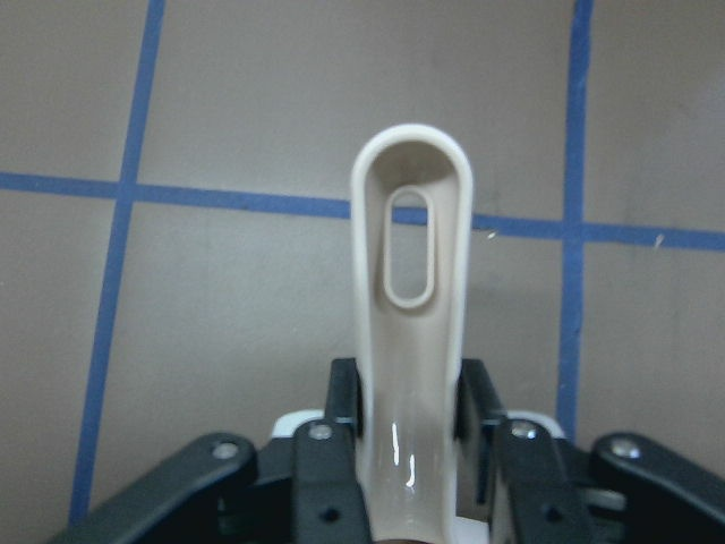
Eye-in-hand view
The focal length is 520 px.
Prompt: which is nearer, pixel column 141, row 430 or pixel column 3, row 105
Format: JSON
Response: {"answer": "pixel column 141, row 430"}

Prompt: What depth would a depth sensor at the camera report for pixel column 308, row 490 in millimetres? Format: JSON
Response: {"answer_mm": 89}

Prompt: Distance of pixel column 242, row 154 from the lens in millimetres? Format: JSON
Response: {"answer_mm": 288}

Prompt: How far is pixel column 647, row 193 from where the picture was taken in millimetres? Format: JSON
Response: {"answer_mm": 262}

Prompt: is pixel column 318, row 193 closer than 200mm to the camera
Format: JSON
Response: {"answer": false}

